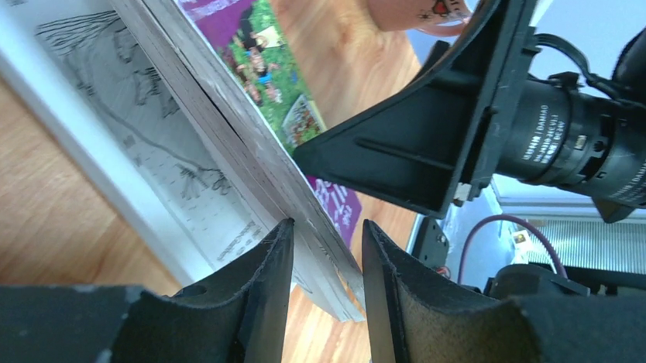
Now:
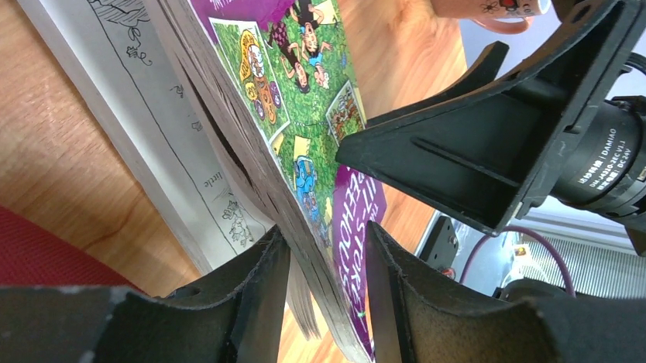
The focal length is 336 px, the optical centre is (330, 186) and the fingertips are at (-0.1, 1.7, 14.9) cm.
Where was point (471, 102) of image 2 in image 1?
[401, 99]
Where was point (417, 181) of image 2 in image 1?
[366, 178]
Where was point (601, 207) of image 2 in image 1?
[551, 179]
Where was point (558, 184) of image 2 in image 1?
[504, 163]
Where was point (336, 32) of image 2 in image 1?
[282, 53]
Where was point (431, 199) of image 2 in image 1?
[380, 193]
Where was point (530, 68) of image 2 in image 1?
[443, 61]
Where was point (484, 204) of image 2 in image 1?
[427, 190]
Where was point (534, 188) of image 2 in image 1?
[478, 170]
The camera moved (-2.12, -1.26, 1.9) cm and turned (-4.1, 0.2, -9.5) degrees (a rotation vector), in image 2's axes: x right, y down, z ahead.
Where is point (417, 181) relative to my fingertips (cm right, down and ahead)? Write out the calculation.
In image 1: (366, 178)
Lens distortion: small
Corrected for the turn = (366, 178) rotated by (4.1, -0.2, 9.5) degrees = (368, 160)
Disparity in x = 368 - 417 = -49 px
Pixels from centre = 368 - 330 = 38 px
Depth = (focal length * move right - pixels from centre * move ahead) / disparity = (336 * (-2.12) - 38 * 1.9) / (-49) = (-712.32 - 72.2) / (-49) = -784.52 / (-49) = 16.0 cm
Right of the camera = (x - centre x) * depth / focal length = (417 - 330) * 16.0 / 336 = 4.1 cm
Down from the camera = (y - centre y) * depth / focal length = (181 - 186) * 16.0 / 336 = -0.2 cm
Offset = (right, down, depth) - fingertips = (4.1, -0.2, 16.0) - (-0.1, 1.7, 14.9) = (4.2, -1.9, 1.1) cm
Between the fingers? no
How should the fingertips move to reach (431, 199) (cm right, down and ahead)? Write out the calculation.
In image 1: (380, 193)
Lens distortion: small
Corrected for the turn = (380, 193) rotated by (4.1, -0.2, 9.5) degrees = (379, 177)
Disparity in x = 379 - 431 = -52 px
Pixels from centre = 379 - 330 = 49 px
Depth = (focal length * move right - pixels from centre * move ahead) / disparity = (336 * (-2.12) - 49 * 1.9) / (-52) = (-712.32 - 93.1) / (-52) = -805.42 / (-52) = 15.5 cm
Right of the camera = (x - centre x) * depth / focal length = (431 - 330) * 15.5 / 336 = 4.7 cm
Down from the camera = (y - centre y) * depth / focal length = (199 - 186) * 15.5 / 336 = 0.6 cm
Offset = (right, down, depth) - fingertips = (4.7, 0.6, 15.5) - (-0.1, 1.7, 14.9) = (4.8, -1.1, 0.6) cm
Between the fingers? maybe
